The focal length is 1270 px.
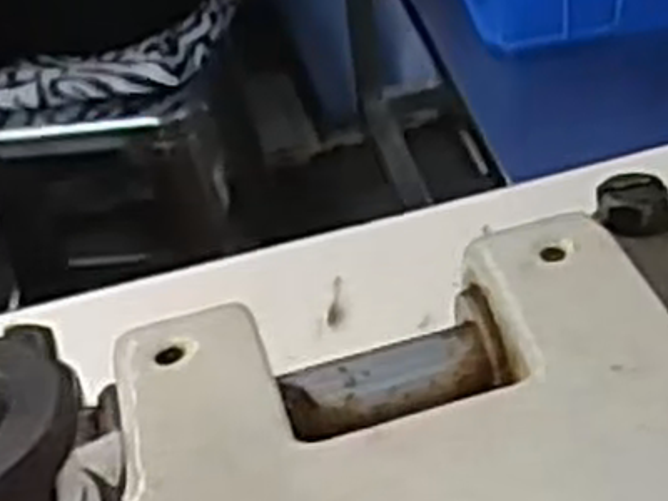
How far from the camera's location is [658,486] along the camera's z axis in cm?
13.5

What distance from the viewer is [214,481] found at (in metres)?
0.148

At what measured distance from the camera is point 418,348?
0.178 meters

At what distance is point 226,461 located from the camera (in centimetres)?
15.1

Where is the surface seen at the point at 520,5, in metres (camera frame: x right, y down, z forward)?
(0.159, -0.209, 1.069)

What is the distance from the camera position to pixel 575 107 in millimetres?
1031

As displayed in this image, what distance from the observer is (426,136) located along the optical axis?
1.701 metres

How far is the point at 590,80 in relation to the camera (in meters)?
1.066

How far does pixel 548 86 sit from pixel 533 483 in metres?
0.956

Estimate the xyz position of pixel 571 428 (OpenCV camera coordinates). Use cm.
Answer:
(2.7, 2.0, 14.5)

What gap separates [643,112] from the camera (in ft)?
3.299

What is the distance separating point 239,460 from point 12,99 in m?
1.097

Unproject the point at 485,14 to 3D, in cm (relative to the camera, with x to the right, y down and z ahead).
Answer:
(13.2, -20.7, 109.8)

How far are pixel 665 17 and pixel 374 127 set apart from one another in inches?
26.30

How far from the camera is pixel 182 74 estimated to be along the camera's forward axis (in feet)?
3.856
